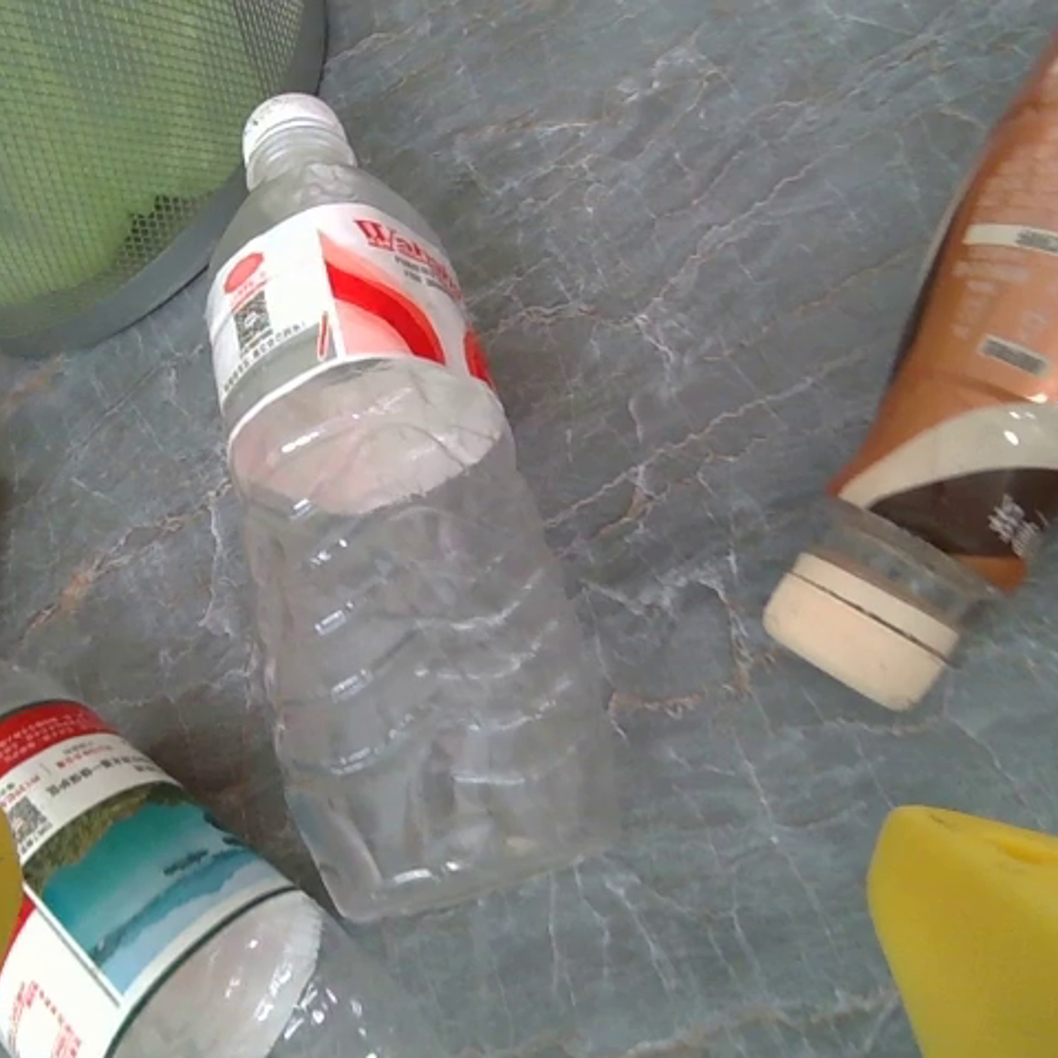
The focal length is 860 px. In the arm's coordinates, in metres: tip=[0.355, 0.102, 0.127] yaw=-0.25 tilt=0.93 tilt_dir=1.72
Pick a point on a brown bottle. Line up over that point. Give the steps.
Brown bottle: pixel (1012, 395)
Spot straight below the gripper: (684, 854)
Offset right in the picture ≈ 0.073 m
Offset up in the picture ≈ 0.071 m
Picture right, in the arm's axes = (cos(yaw), sin(yaw)) = (cos(-0.25), sin(-0.25)) = (0.969, -0.247)
Picture up, in the arm's axes = (-sin(yaw), cos(yaw)) = (0.247, 0.969)
Move = offset right × picture right + offset up × picture up = 0.073 × (0.969, -0.247) + 0.071 × (0.247, 0.969) = (0.088, 0.051) m
Target = tip + move = (0.355, 0.102) + (0.088, 0.051) = (0.443, 0.153) m
Distance to move = √(0.088² + 0.051²) = 0.102 m
Already lined up (within 0.02 m)? 0.102 ≥ 0.02, so no
